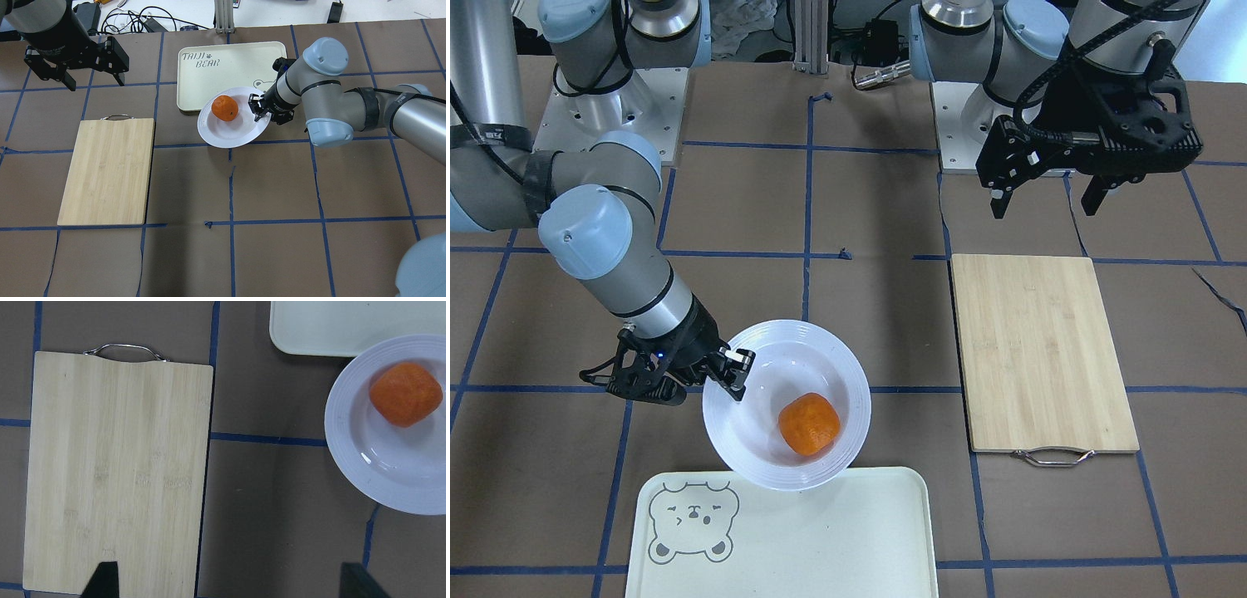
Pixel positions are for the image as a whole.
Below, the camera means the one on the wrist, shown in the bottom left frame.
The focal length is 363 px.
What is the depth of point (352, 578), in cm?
13.5
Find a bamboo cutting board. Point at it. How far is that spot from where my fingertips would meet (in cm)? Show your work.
Where the fingertips would meet: at (225, 574), depth ≈ 16.0 cm
Bamboo cutting board: at (117, 482), depth ≈ 50.3 cm
Ahead = object depth − fingertip depth = 50.3 − 16.0 = 34.3 cm
Right of the fingertips ≈ -12.4 cm
Down from the fingertips ≈ -0.5 cm
Distance = √(ahead² + right² + down²) = √(34.3² + (-12.4)² + (-0.5)²) = 36.5 cm
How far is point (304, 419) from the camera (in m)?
0.503
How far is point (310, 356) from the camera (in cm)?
49.8
